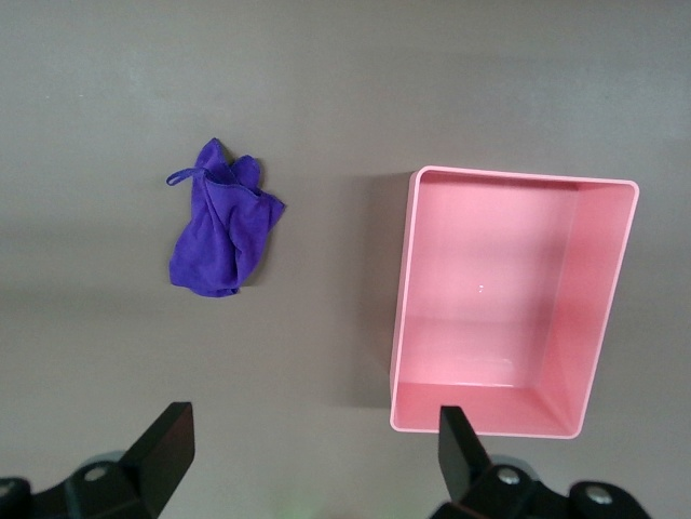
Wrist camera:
[request] Distance, the spot at pixel [288, 181] to the spot at pixel [83, 320]? (in centimetres)
[reply] roughly 35 centimetres
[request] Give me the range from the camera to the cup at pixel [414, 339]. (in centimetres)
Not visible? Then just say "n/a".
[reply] n/a
[request] Let me know the depth of the empty pink bin at pixel [402, 292]. (in centimetres)
Not visible? Then just say "n/a".
[reply] The empty pink bin at pixel [402, 292] sits about 52 centimetres away.
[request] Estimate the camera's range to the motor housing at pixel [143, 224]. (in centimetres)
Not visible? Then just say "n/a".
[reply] n/a
